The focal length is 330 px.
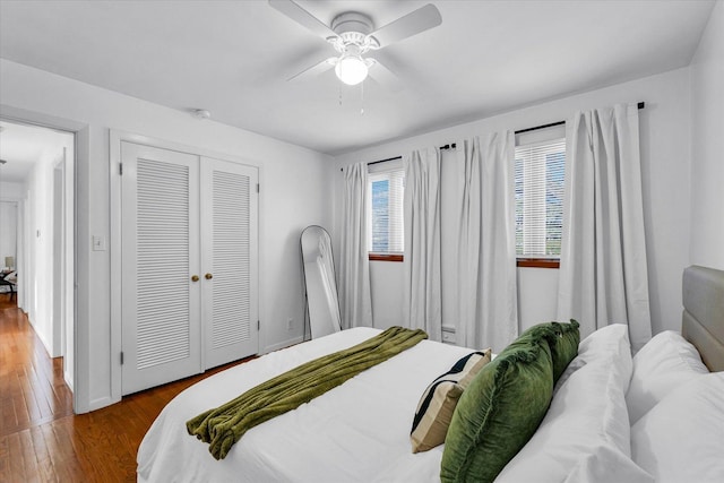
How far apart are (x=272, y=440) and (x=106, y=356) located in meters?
2.26

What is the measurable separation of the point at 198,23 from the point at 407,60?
1.28 metres

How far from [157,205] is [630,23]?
361cm

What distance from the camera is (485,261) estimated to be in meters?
3.15

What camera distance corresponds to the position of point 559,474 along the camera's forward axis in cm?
71

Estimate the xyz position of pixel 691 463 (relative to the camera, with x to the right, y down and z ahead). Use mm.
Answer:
(649, 436, 652)

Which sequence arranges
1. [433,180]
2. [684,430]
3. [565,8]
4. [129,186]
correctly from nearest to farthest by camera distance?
[684,430] < [565,8] < [129,186] < [433,180]

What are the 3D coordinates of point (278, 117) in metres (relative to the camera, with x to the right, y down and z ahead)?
(-0.81, -1.21, 3.23)

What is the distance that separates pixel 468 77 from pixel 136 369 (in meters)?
3.58

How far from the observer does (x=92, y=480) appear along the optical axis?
1834 millimetres

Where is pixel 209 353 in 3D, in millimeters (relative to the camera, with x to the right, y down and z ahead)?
(-1523, 1121, 3316)

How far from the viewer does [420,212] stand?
3686 millimetres

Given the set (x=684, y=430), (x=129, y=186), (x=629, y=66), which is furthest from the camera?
(x=129, y=186)

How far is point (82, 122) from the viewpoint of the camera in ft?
8.27

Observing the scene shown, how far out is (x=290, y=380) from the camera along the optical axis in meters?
1.64

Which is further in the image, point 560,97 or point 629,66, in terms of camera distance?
point 560,97

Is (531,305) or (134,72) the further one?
(531,305)

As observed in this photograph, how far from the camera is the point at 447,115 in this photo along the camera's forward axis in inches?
127

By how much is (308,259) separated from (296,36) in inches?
106

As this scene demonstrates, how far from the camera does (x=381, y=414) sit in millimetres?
1407

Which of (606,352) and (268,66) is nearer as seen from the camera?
(606,352)

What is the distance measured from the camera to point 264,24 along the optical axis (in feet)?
6.10

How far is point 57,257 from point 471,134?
4497 mm
